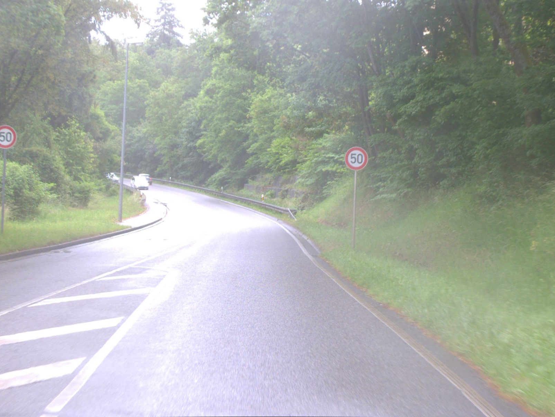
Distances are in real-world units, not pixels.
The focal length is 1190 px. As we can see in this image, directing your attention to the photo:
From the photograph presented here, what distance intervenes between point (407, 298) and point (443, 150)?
2840cm

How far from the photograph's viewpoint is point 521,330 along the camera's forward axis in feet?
38.8

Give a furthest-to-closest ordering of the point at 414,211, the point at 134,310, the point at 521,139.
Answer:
the point at 414,211, the point at 521,139, the point at 134,310

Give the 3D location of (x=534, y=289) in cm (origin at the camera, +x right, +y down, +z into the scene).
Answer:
(421, 132, 1956)

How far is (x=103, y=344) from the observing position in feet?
38.2

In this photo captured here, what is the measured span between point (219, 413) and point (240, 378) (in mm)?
1564

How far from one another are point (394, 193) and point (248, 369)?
43533 mm

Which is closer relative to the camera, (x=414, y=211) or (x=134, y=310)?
(x=134, y=310)

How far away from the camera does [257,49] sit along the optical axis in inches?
2215

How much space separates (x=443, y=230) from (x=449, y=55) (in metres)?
16.8

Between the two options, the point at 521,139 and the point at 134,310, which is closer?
the point at 134,310

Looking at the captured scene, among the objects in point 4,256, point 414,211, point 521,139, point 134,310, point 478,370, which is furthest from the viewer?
point 414,211

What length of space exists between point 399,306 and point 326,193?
57165 millimetres

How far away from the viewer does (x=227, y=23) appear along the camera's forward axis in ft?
186

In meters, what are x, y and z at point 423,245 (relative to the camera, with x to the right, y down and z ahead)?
(4.23, 1.06, 34.64)

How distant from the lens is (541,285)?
1970 centimetres

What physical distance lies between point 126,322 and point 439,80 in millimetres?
30895

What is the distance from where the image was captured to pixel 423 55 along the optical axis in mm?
48283

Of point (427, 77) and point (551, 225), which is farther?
point (427, 77)

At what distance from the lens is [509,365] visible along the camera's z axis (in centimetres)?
1009

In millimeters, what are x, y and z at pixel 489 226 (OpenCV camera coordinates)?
(5229, 427, 29420)

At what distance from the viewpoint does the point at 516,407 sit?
8.68 meters

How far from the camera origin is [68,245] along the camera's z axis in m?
30.7
